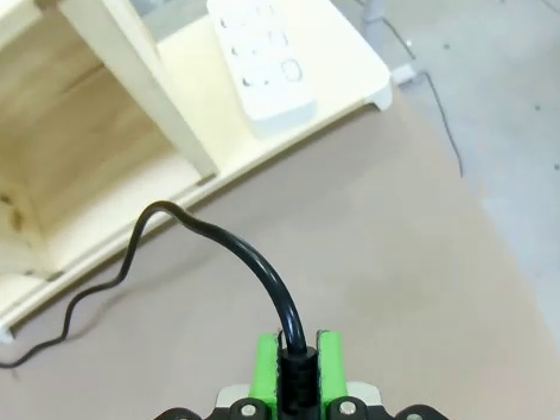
Input: Please determine how far apart the white power strip at (275, 57) and the surface at (222, 342) are.
A. 17 cm
B. 30 cm
Output: B
Input: What distance is the white power strip at (275, 57) from the camera at?
A. 41 cm
B. 61 cm
C. 90 cm
D. 28 cm
Output: A
Input: How much distance lies between the surface at (7, 333) and the surface at (180, 291), point to point?
A. 24 cm
B. 36 cm
Output: A
Input: From the surface at (191, 324), how far is the surface at (154, 301)?
A. 7 cm
B. 5 cm
Output: B
Input: how far away is the surface at (222, 342) from the camera in this shot
A. 143 cm
B. 260 cm
C. 43 cm
D. 79 cm
Output: C
Input: Please verify whether the lens is less than 100 cm from the surface at (191, 324).
A. No
B. Yes
Output: B
